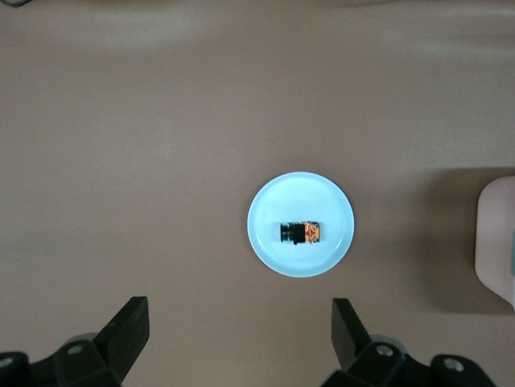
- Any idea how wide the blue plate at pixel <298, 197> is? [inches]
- 7.3 inches or so.
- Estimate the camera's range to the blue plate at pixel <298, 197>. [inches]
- It's 21.8 inches away.
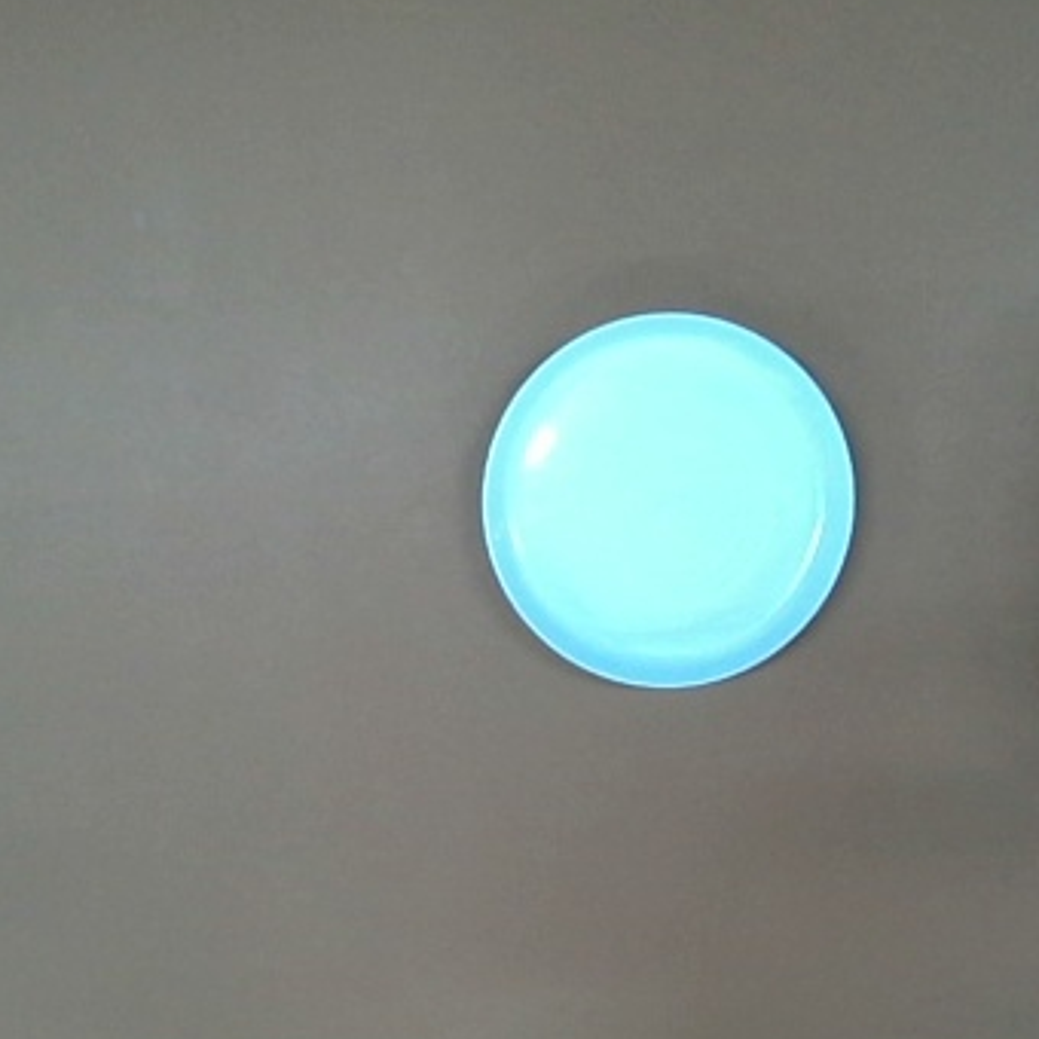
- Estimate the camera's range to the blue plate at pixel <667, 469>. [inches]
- It's 23.6 inches away.
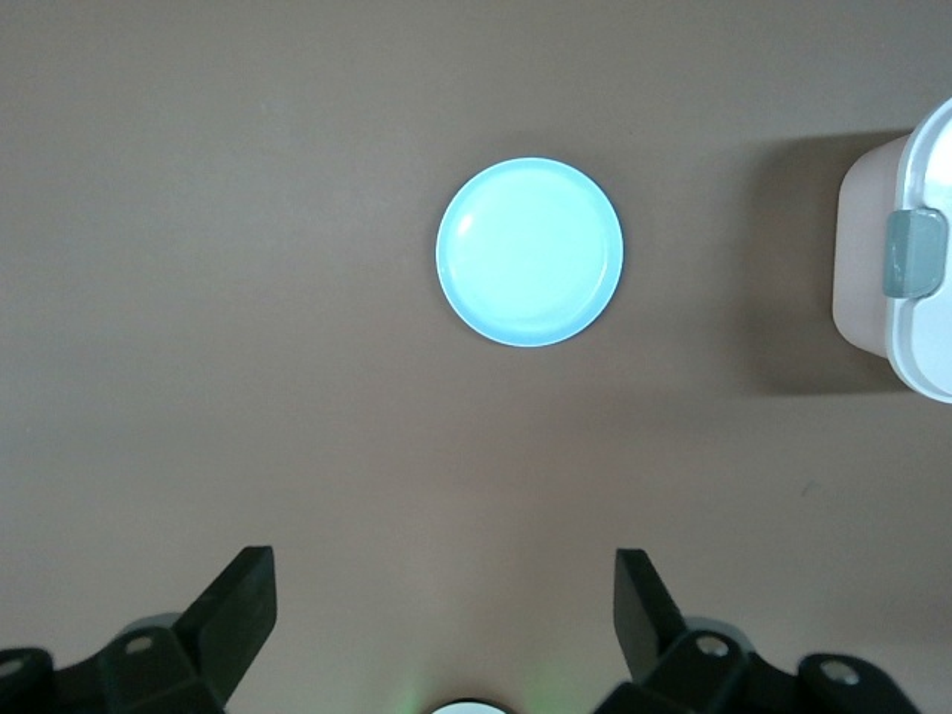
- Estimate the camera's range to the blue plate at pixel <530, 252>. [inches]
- It's 23.0 inches away.
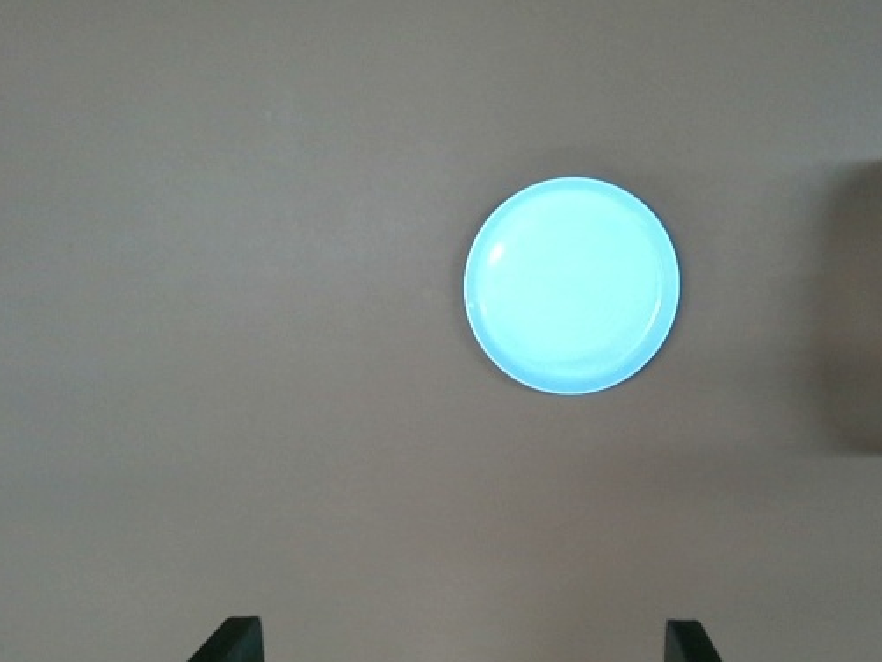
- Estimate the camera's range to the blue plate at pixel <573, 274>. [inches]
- It's 23.5 inches away.
